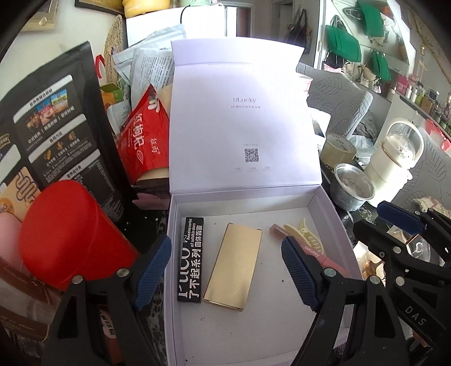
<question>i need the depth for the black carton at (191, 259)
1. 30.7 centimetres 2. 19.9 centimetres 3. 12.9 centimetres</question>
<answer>2</answer>
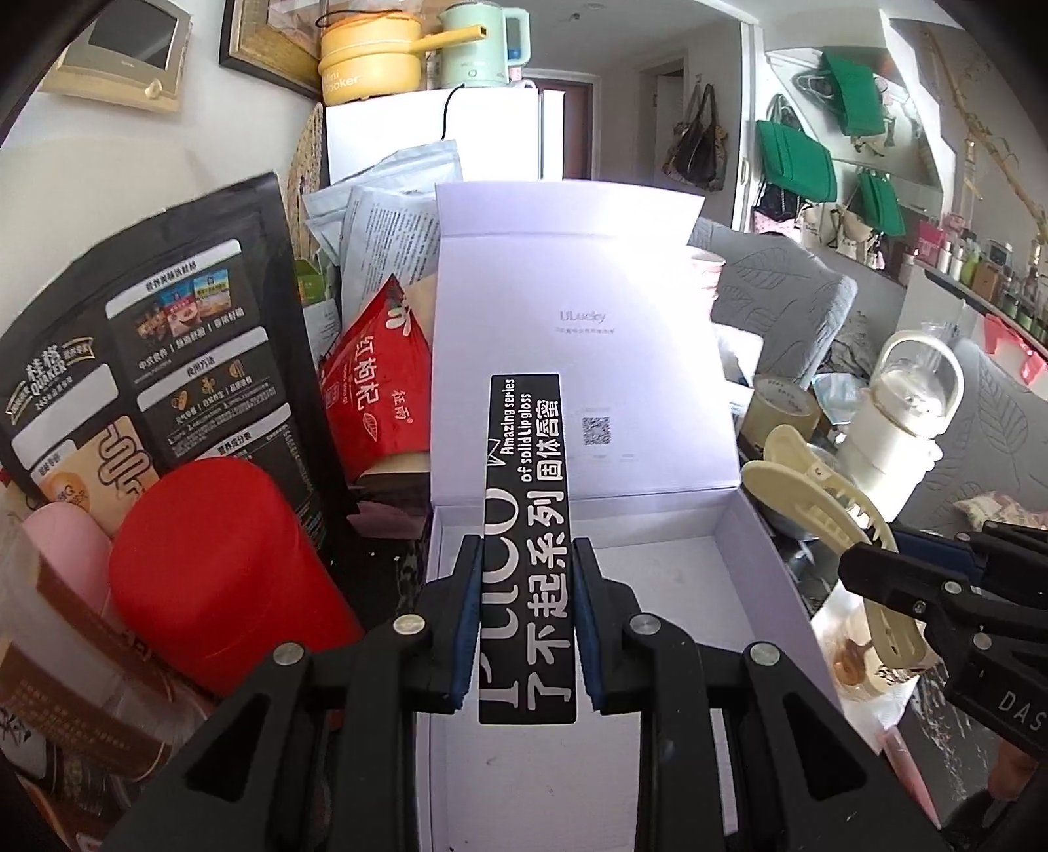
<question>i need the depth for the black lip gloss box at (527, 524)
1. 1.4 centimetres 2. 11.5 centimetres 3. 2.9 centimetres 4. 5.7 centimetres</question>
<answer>2</answer>
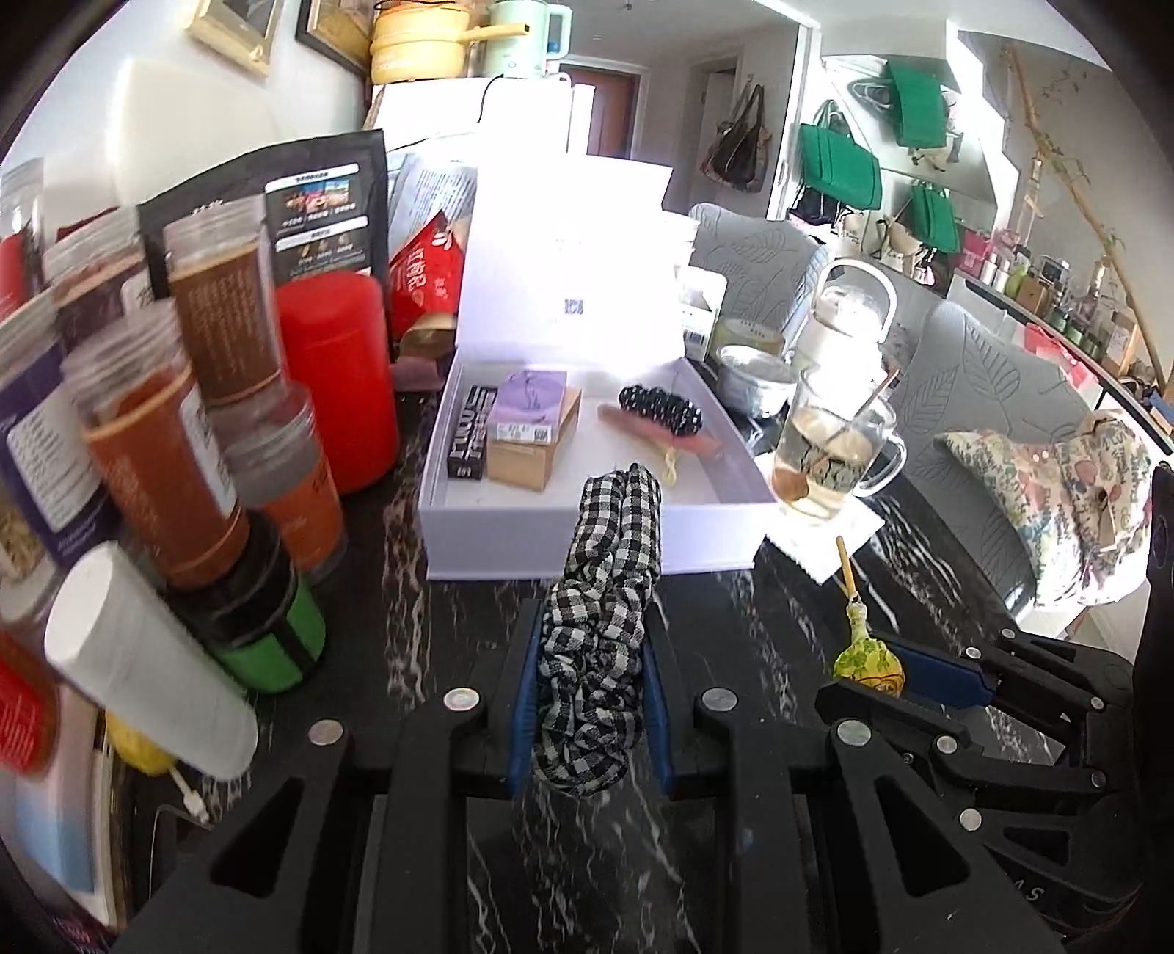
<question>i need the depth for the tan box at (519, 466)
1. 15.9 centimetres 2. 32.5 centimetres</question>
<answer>2</answer>
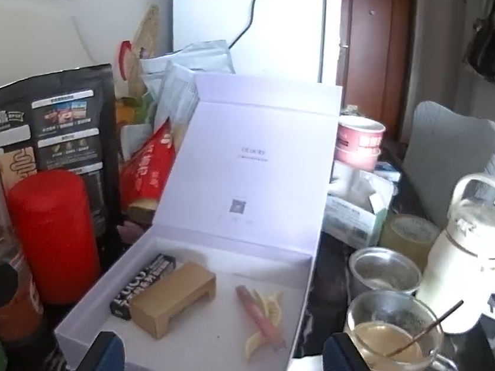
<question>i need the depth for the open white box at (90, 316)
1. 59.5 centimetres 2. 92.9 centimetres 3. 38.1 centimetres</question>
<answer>3</answer>
